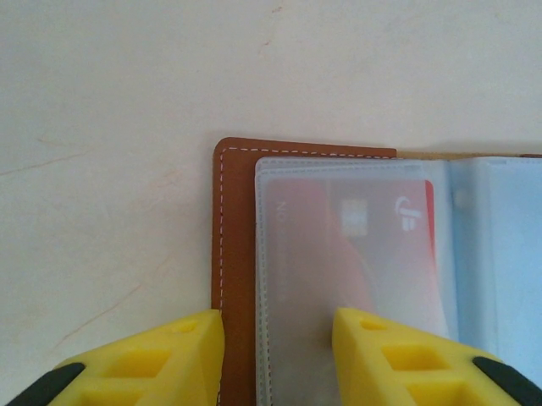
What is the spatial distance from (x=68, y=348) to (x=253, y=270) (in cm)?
5.4

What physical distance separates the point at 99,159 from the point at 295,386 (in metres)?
0.084

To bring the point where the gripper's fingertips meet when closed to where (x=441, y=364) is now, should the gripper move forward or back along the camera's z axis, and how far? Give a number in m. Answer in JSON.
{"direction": "back", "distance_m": 0.030}

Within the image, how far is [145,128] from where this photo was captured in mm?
96

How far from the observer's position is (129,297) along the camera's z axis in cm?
9.2

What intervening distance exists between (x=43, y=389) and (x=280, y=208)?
6.4 centimetres

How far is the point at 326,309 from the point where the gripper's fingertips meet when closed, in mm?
15

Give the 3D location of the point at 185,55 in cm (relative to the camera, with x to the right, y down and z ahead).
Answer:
(-2.6, -4.4, 10.0)

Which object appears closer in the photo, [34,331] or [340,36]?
[34,331]

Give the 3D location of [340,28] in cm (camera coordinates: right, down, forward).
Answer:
(2.3, -5.8, 10.9)

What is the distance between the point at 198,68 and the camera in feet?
0.329

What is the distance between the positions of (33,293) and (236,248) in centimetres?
5.5

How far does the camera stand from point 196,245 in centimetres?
9.6

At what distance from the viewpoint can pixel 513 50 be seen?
0.120 metres

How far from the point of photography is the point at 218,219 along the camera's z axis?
0.096 meters

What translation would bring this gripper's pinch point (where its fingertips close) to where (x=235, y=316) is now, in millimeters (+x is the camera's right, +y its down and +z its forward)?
(-11, -3, -1)

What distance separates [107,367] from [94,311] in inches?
1.27

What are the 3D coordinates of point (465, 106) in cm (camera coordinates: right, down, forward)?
(6.8, -3.4, 11.5)

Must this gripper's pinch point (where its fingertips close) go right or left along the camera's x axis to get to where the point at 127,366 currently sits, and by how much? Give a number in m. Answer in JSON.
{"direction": "left", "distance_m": 0.032}

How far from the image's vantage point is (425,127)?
0.366ft

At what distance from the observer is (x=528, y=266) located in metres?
0.103

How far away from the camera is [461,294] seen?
10.4cm

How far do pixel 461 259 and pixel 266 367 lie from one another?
6.9cm
